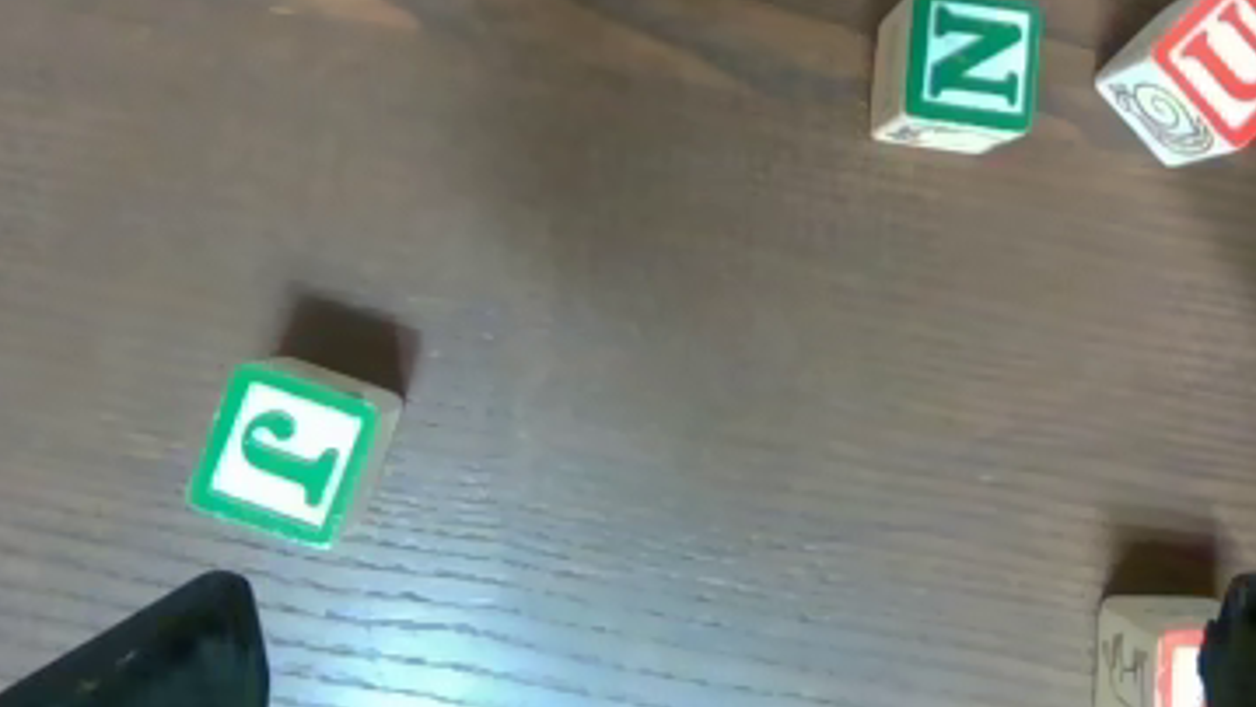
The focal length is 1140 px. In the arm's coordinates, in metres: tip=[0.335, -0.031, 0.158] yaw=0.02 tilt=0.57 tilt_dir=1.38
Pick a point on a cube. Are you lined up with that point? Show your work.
Cube: pixel (302, 428)
Spot straight below the gripper: (624, 458)
Offset right in the picture: about -0.065 m
Offset up in the picture: about 0.008 m
Picture right, in the arm's axes = (cos(yaw), sin(yaw)) = (cos(0.02), sin(0.02)) = (1.000, 0.020)
Picture up, in the arm's axes = (-sin(yaw), cos(yaw)) = (-0.020, 1.000)
Move = offset right * picture right + offset up * picture up = -0.065 * (1.000, 0.020) + 0.008 * (-0.020, 1.000) = (-0.065, 0.007) m
Target = tip + move = (0.335, -0.031) + (-0.065, 0.007) = (0.270, -0.024) m
Length of the move = sqrt((-0.065)^2 + 0.007^2) = 0.065 m
Lined up (within 0.02 m)? 0.065 >= 0.02, so no
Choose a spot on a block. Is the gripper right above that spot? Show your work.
Block: pixel (1212, 75)
Spot straight below the gripper: (624, 458)
Offset right in the picture: about 0.126 m
Offset up in the picture: about 0.086 m
Picture right, in the arm's axes = (cos(yaw), sin(yaw)) = (cos(0.02), sin(0.02)) = (1.000, 0.020)
Picture up, in the arm's axes = (-sin(yaw), cos(yaw)) = (-0.020, 1.000)
Move = offset right * picture right + offset up * picture up = 0.126 * (1.000, 0.020) + 0.086 * (-0.020, 1.000) = (0.124, 0.089) m
Target = tip + move = (0.335, -0.031) + (0.124, 0.089) = (0.459, 0.058) m
Length of the move = sqrt(0.124^2 + 0.089^2) = 0.153 m
Lined up (within 0.02 m)? 0.153 >= 0.02, so no
